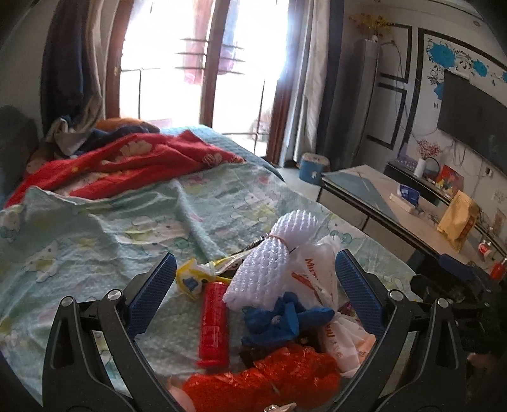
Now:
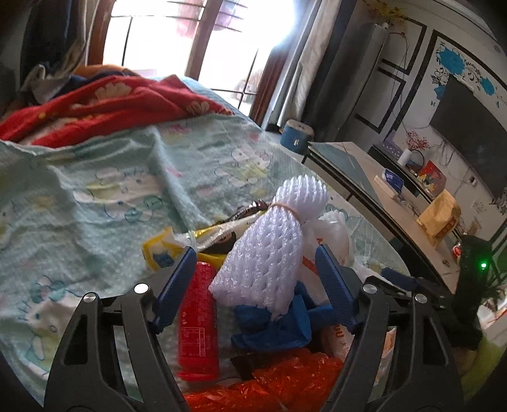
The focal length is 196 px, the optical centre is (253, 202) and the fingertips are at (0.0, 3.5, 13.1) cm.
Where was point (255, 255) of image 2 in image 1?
[251, 272]
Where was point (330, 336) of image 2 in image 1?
[323, 336]
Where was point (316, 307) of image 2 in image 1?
[305, 311]
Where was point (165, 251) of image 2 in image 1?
[192, 276]
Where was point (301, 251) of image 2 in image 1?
[289, 268]
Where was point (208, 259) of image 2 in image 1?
[223, 280]
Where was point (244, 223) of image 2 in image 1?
[250, 252]
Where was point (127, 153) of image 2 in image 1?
[156, 204]
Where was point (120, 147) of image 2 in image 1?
[149, 199]
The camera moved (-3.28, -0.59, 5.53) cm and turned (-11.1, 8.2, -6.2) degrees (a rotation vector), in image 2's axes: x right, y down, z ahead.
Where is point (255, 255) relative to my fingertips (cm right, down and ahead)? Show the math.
Match in image 1: (251, 272)
Lens distortion: small
Corrected for the turn = (251, 272) rotated by (11.1, -8.2, 6.2) degrees = (218, 230)
Shift in x = 218 - 255 = -37 px
Pixels from centre = 218 - 253 = -35 px
Depth = (focal length · move right - pixels from centre · move ahead) / shift = (196 · (-3.28) - (-35) · 5.53) / (-37) = (-642.88 - (-193.55)) / (-37) = -449.33 / (-37) = 12.1 cm
Right of the camera = (x - centre x) · depth / focal length = (255 - 253) · 12.1 / 196 = 0.1 cm
Down from the camera = (y - centre y) · depth / focal length = (255 - 202) · 12.1 / 196 = 3.3 cm
Offset = (right, down, depth) - fingertips = (0.1, 3.3, 12.1) - (0.0, 3.5, 13.1) = (0.1, -0.2, -1.0) cm
Between the fingers? yes
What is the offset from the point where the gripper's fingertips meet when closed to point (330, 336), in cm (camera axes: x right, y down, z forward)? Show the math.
Match in image 1: (323, 336)
Lens distortion: too large to triangulate
Depth ≈ 12.3 cm
Right of the camera ≈ 6.3 cm
Down from the camera ≈ 11.0 cm
Offset = (right, down, depth) - fingertips = (6.3, 11.0, 12.3) - (0.0, 3.5, 13.1) = (6.3, 7.5, -0.8) cm
Between the fingers? no
